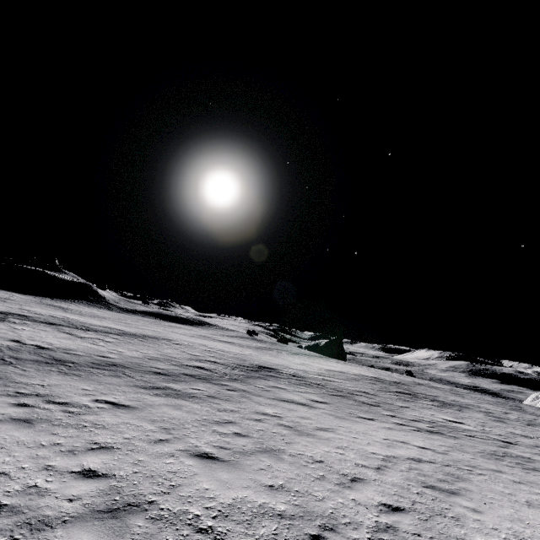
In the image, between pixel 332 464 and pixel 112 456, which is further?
pixel 332 464

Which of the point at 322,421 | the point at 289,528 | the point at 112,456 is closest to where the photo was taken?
the point at 289,528

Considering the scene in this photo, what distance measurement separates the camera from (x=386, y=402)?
1961cm

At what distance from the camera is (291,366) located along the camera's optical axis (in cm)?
2897

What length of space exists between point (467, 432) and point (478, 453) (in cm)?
469

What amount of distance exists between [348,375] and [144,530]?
32079mm

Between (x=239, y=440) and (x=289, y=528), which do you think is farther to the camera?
(x=239, y=440)

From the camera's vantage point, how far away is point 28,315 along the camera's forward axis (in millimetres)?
26297

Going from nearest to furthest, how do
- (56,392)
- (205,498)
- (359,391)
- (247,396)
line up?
(205,498), (56,392), (247,396), (359,391)

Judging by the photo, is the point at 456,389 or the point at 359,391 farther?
the point at 456,389

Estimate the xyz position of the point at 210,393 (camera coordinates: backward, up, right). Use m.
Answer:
(-12.16, -5.57, -2.68)

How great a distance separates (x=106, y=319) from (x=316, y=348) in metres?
52.2

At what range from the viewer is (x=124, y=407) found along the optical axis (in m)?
8.35

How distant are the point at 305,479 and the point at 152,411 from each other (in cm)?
515

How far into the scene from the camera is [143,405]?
8.93 meters

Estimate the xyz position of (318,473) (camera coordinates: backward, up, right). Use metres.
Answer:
(-6.46, -4.87, 1.16)

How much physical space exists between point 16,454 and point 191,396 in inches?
257

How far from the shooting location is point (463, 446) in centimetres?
1177

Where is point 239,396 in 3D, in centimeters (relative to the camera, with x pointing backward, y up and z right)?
(-1274, -595, -145)

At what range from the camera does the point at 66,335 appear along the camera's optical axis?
19.6m

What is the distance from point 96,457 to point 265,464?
11.8ft

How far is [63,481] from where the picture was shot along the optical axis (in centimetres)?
443

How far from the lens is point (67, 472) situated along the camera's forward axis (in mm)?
4660
